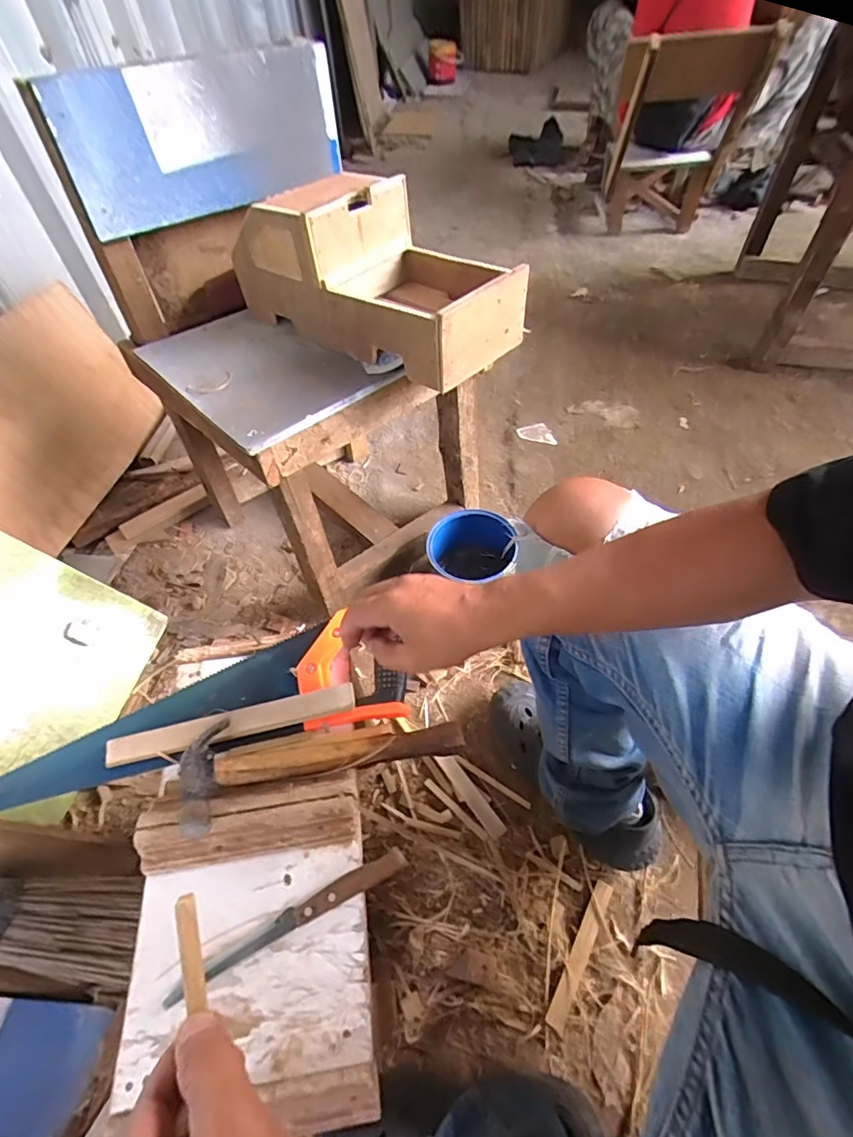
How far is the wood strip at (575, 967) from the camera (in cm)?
62.2
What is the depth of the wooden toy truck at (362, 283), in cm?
67.2
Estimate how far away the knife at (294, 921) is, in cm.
40.1
